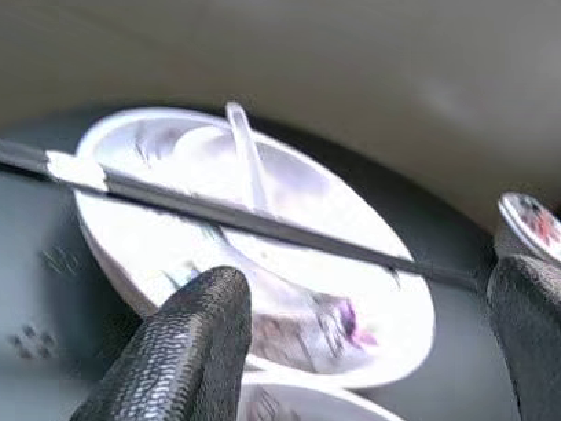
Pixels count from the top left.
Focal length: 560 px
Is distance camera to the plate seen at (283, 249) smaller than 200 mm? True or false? false
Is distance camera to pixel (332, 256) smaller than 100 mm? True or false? false
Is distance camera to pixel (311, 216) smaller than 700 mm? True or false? true
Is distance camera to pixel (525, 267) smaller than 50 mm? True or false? false
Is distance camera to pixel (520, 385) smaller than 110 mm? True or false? true
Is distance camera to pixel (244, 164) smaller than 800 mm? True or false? true
